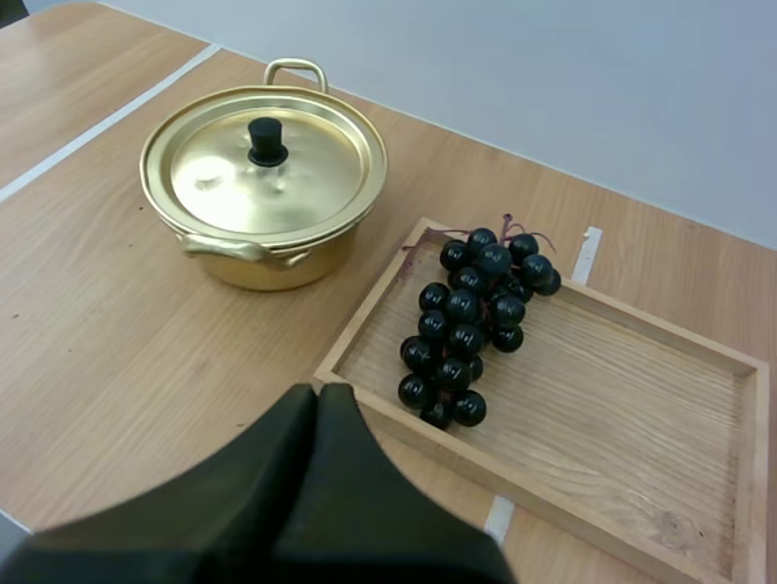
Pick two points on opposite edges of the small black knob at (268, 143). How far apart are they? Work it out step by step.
Real size ~ 3.4 cm
Opposite edges: (268, 117), (268, 167)
Size in the image = 167 - 117 = 50 px
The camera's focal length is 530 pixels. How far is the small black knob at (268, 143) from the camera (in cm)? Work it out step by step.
Distance = focal length * real size / size in the image = 530 * 3.4 / 50 = 36.0 cm
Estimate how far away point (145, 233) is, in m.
0.415
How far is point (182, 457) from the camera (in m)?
0.308
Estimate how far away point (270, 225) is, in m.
0.334
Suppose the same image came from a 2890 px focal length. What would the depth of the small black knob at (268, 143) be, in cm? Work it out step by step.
Distance = focal length * real size / size in the image = 2890 * 3.4 / 50 = 196.5 cm
